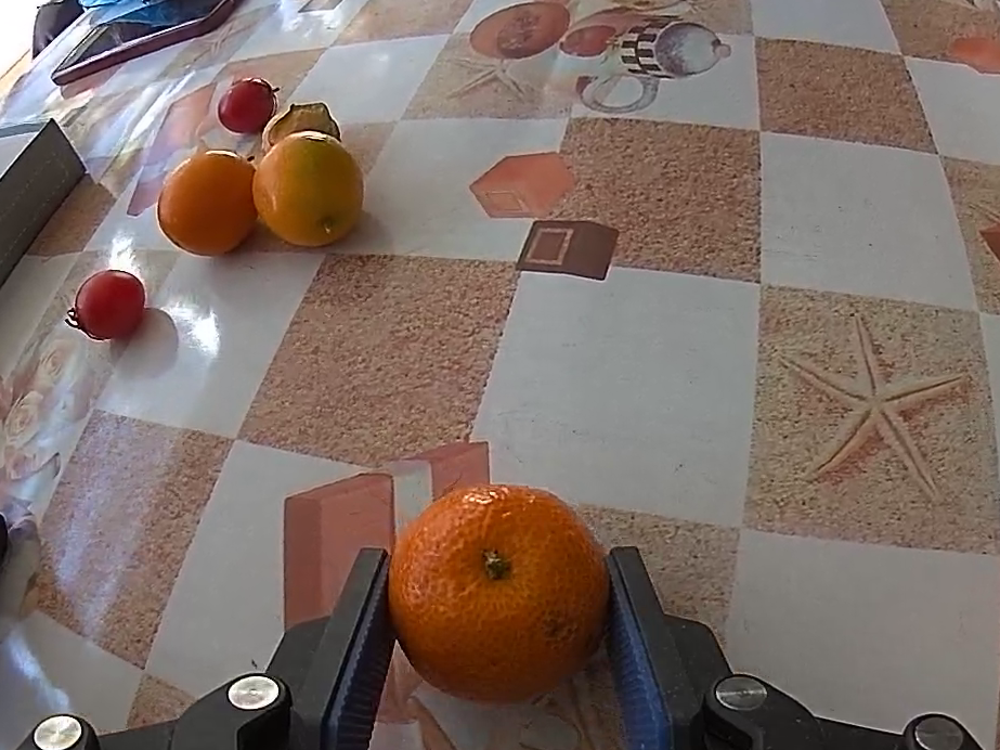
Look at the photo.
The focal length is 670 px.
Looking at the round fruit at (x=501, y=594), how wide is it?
3.6 centimetres
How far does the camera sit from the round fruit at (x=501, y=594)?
10.0 centimetres
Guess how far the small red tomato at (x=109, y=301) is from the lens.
19.1 centimetres
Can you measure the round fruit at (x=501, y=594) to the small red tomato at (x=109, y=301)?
16.7 centimetres
